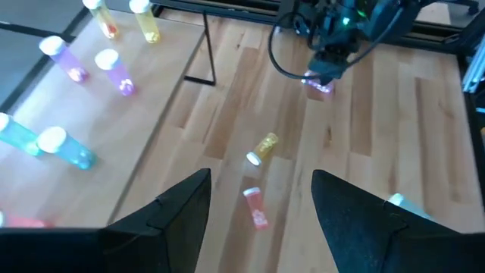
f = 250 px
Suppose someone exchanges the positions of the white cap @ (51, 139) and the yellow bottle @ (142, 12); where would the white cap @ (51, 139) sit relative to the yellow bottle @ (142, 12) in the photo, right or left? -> right
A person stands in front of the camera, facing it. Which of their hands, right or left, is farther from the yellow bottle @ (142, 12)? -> left
